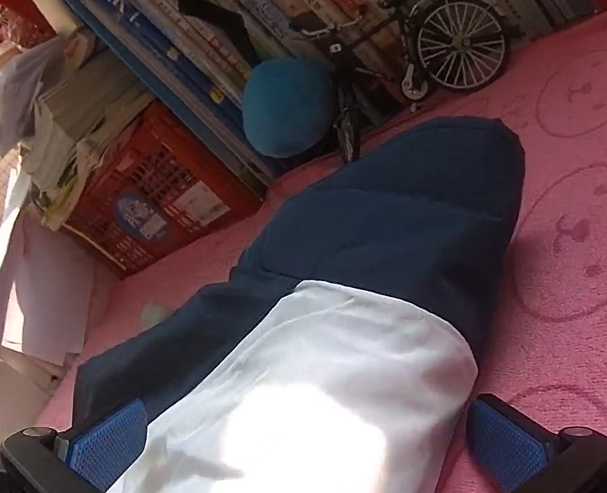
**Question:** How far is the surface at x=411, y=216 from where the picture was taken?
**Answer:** ~15.0cm

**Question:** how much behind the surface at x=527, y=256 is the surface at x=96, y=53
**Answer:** ~27.2cm

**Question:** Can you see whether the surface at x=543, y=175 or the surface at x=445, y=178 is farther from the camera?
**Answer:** The surface at x=543, y=175

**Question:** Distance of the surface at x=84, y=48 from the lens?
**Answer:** ~43.8cm

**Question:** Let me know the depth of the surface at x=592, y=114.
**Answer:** ~21.4cm

